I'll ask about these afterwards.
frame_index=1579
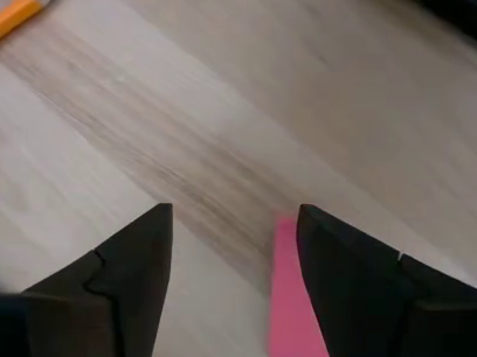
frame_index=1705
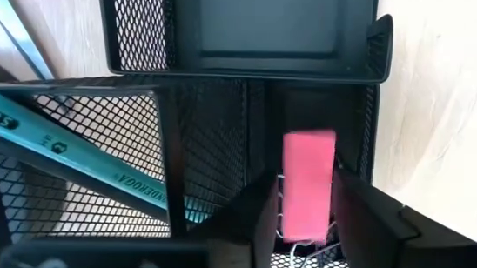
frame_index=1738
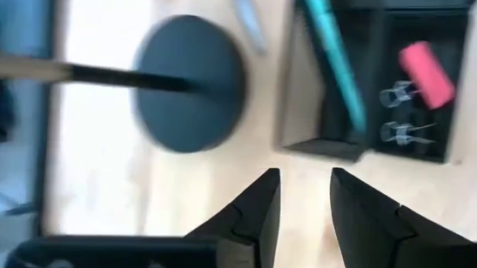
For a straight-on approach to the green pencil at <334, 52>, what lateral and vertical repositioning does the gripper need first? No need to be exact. Right 3 centimeters, then up 4 centimeters
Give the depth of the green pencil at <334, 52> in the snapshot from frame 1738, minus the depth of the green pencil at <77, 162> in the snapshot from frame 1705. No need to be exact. 12 centimeters
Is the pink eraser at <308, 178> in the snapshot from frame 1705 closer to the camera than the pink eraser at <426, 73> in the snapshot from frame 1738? Yes
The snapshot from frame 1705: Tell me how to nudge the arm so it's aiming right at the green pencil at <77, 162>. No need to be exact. Left 6 centimeters, then up 2 centimeters
